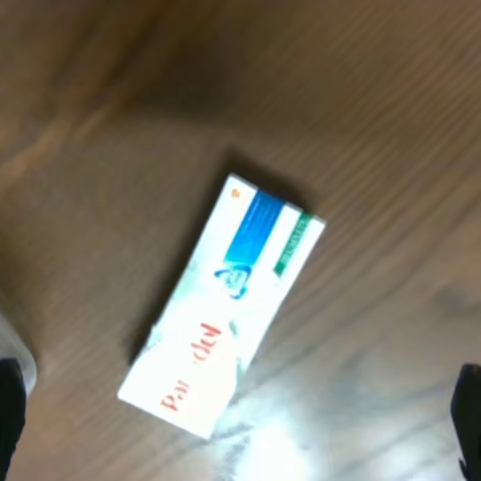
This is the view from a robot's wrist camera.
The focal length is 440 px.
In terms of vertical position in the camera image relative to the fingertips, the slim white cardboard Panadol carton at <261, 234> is further up.
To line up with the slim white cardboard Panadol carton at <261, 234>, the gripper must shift right.
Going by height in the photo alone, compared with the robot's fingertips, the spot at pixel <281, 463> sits lower.
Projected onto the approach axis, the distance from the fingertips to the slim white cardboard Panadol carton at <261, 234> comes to 4.4 in.
